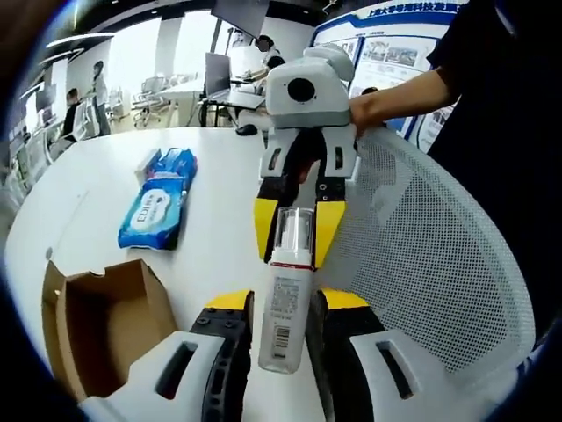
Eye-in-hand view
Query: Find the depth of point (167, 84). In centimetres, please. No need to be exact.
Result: approx. 262 centimetres
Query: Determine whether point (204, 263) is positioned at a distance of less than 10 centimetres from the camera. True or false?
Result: false
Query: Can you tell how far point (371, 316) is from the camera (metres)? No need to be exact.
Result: approx. 0.07 metres
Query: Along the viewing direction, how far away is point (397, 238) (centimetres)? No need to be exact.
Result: approx. 20 centimetres
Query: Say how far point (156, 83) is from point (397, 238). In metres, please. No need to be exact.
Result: approx. 4.46 metres
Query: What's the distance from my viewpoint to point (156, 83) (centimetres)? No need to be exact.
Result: approx. 242 centimetres
